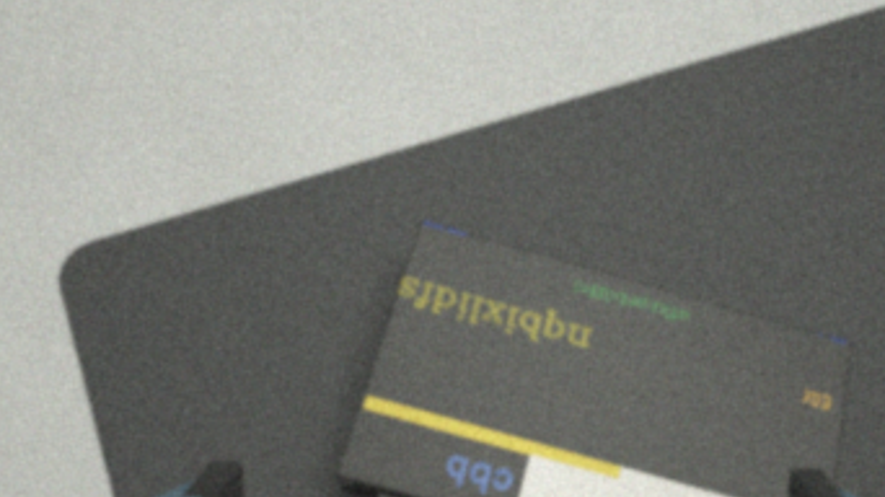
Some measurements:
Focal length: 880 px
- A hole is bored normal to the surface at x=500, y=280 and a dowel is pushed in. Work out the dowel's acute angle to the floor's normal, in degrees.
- Approximately 0°
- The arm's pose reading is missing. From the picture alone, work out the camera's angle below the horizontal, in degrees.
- Approximately 67°
